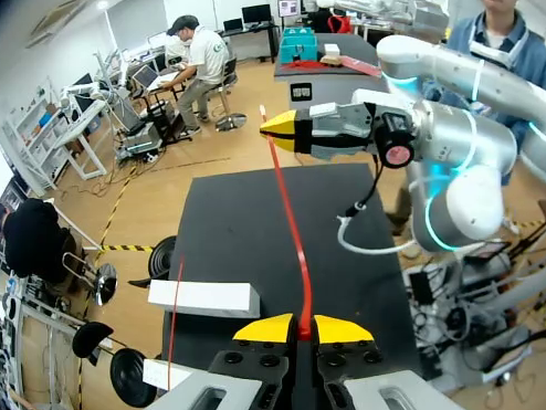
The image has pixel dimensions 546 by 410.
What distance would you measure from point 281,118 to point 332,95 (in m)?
1.528

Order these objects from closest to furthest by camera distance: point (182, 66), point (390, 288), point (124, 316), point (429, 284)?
point (390, 288)
point (429, 284)
point (124, 316)
point (182, 66)

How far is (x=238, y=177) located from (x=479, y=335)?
1423 mm

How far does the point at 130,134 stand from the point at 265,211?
7.802 feet

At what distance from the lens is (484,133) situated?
0.706ft

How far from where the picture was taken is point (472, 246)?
957mm

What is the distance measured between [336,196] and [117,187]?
2.516 metres

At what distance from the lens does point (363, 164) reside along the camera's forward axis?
2.715ft

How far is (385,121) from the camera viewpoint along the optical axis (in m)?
0.250

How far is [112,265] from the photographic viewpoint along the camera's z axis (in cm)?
164.3

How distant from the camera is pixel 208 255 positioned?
0.690 meters

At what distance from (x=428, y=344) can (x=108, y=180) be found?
341.9 centimetres

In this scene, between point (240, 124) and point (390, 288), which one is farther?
point (240, 124)

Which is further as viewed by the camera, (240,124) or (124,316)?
(240,124)

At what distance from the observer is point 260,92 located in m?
3.004

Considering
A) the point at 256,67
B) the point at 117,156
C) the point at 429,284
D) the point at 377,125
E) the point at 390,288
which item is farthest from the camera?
the point at 256,67

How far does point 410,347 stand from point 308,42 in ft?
7.466

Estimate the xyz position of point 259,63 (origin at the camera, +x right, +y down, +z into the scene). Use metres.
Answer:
(-0.351, -2.693, 3.890)

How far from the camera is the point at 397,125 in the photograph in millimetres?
232

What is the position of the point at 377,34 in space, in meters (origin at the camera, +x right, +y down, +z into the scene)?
(1.825, -3.313, 3.266)

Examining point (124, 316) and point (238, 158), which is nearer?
point (124, 316)

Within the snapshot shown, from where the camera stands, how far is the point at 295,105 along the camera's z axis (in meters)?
1.683

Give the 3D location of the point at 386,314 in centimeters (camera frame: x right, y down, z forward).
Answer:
(28.4, 28.3, 50.3)
